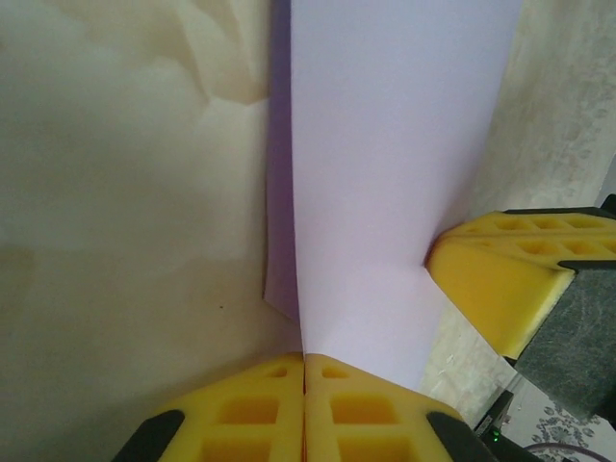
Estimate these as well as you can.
Depth of point (280, 121) from the viewer (cm)?
around 7.3cm
What's the z-distance of point (323, 426) from the camera (cm)?
around 6.0cm
Range to point (429, 403) (cm)?
around 6.7cm
Please tell me whether point (371, 244) or point (259, 108) is farther from the camera.
point (371, 244)
How much distance separates the camera from point (90, 42) (cm)?
around 4.7cm
